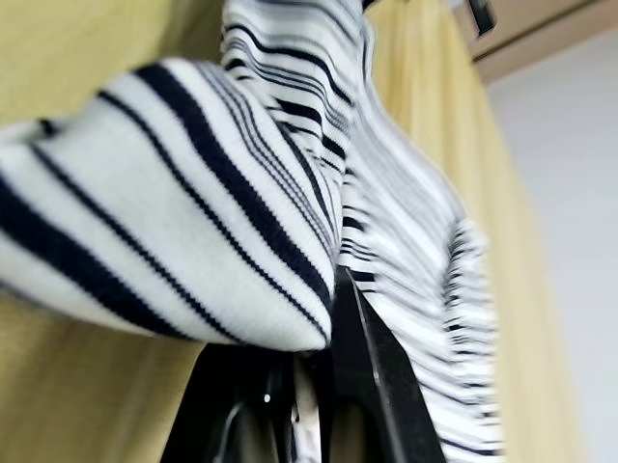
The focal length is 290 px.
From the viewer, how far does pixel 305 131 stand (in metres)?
0.120

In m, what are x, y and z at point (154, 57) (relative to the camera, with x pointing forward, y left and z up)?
(0.112, 0.058, 0.073)

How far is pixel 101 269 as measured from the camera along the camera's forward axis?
0.170ft

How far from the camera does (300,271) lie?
5.8 cm

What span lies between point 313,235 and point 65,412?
0.260 ft

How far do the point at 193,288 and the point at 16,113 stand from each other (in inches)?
3.07

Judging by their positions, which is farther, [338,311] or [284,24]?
[284,24]

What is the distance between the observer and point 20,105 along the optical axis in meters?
0.079

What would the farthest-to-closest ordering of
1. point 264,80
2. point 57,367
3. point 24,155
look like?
point 264,80, point 57,367, point 24,155

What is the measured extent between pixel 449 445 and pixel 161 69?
0.241 m

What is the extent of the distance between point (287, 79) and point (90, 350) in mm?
116

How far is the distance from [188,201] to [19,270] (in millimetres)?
30

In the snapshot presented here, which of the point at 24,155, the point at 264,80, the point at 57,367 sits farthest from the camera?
the point at 264,80

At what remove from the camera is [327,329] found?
0.060 metres

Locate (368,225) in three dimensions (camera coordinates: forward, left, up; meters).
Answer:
(0.176, -0.037, 0.014)

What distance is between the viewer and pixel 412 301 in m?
0.194

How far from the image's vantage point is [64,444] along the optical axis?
7.3 cm

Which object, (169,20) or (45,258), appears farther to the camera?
(169,20)

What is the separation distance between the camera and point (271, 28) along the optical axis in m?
0.118

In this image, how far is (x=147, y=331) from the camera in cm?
5.5

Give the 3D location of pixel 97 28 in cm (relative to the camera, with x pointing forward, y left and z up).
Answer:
(10.0, 7.3, 7.6)

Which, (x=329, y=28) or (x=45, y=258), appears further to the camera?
(x=329, y=28)

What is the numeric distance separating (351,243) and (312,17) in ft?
0.334
